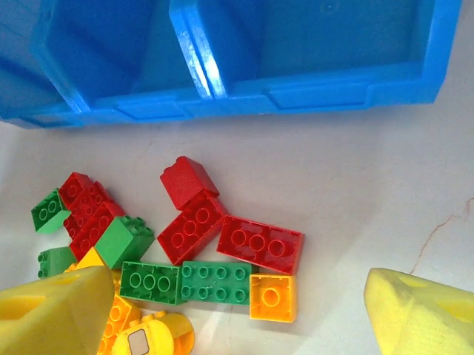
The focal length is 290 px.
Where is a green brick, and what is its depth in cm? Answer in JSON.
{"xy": [155, 282], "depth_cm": 25.4}
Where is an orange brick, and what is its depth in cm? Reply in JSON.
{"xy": [274, 302], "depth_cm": 21.4}
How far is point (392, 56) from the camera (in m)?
0.234
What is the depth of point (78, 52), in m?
0.272
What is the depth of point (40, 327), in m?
0.061
